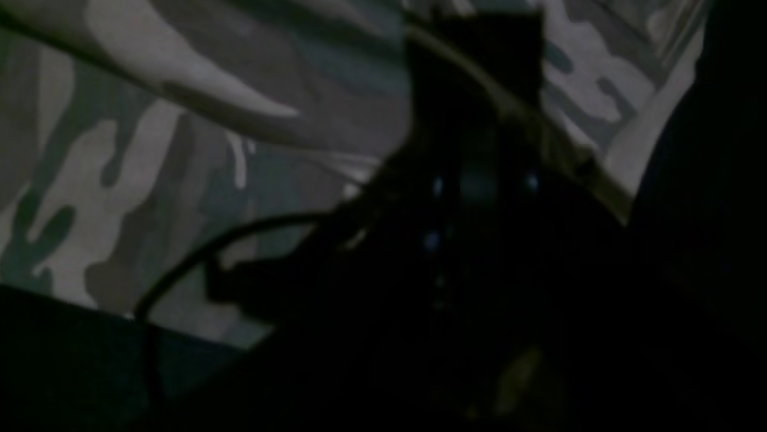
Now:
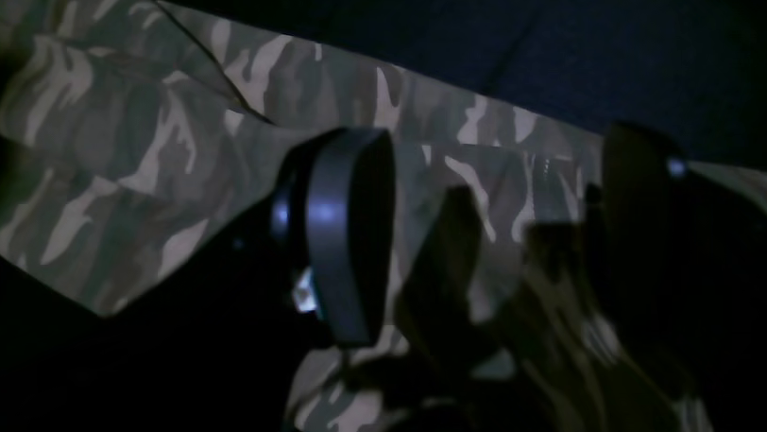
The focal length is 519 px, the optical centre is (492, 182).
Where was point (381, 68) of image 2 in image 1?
out of view
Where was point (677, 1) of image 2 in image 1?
out of view
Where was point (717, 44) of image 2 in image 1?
out of view
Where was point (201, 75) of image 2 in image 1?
out of view
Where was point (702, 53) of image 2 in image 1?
out of view
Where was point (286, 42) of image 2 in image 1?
out of view
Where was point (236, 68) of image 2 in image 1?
out of view
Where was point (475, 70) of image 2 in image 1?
out of view
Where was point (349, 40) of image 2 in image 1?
out of view
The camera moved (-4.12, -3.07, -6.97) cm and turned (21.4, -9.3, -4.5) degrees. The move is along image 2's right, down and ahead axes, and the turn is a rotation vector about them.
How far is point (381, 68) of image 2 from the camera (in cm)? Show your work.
Match in image 1: out of view, so can't triangulate
Depth ≈ 25.8 cm
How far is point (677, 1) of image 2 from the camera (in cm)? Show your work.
Match in image 1: out of view, so can't triangulate
Depth ≈ 29.9 cm
